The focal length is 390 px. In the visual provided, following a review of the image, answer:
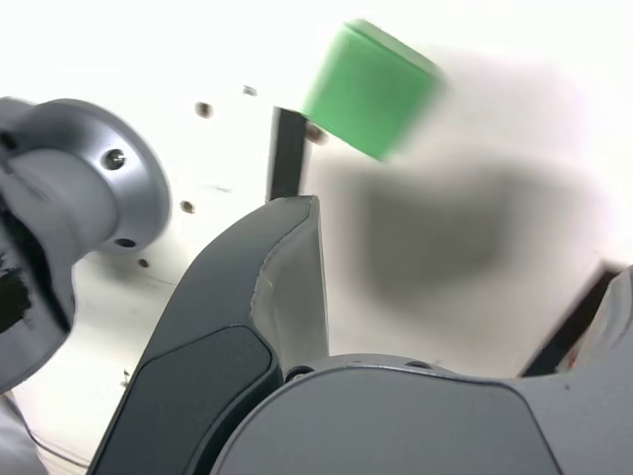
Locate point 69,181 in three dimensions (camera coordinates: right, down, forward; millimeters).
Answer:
(-134, -30, 211)

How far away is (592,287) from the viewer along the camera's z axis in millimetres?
221

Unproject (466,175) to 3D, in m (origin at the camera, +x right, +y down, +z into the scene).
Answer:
(0.077, -0.032, 0.203)

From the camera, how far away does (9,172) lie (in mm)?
193

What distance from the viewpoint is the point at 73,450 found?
1.676ft

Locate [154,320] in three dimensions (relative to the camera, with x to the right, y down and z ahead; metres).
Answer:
(-0.134, 0.069, 0.324)

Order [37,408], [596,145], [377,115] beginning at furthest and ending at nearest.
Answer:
[37,408] → [596,145] → [377,115]

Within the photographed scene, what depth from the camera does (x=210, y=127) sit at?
220 mm

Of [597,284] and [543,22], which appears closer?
[543,22]

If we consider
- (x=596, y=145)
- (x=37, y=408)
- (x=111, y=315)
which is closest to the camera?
(x=596, y=145)

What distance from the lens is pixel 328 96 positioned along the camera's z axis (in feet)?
0.516

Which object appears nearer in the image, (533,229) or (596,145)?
(596,145)

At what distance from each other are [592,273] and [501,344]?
72 mm

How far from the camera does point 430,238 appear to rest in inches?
8.92

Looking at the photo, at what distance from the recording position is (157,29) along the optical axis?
0.646 ft

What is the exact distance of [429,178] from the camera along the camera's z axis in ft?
0.683

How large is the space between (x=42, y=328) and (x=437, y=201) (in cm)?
21.3

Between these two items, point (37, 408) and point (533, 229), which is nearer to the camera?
point (533, 229)

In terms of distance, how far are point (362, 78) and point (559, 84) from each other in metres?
0.092

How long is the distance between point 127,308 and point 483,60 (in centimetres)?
30.8

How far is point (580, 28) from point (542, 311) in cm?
15.4

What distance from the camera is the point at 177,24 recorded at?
0.635 feet

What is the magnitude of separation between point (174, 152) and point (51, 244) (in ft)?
0.270
